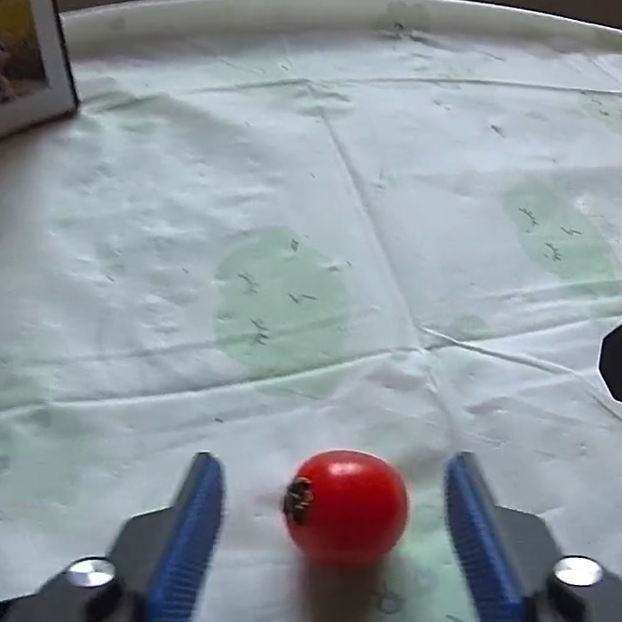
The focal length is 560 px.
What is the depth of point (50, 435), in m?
0.143
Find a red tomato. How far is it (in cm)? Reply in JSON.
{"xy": [343, 504], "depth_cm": 11.6}
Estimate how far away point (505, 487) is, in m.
0.144
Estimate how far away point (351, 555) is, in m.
0.117
